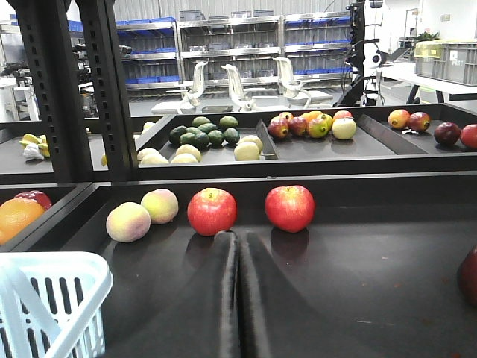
Seen from the wrist camera, the basket at pixel (54, 292) is offset from the fingertips by 7.8 in left.
To face the basket at pixel (54, 292) head-on, the arm should shift in its camera frame down.
Relative to the camera, the basket at pixel (54, 292) sits at a depth of 16.2 in.
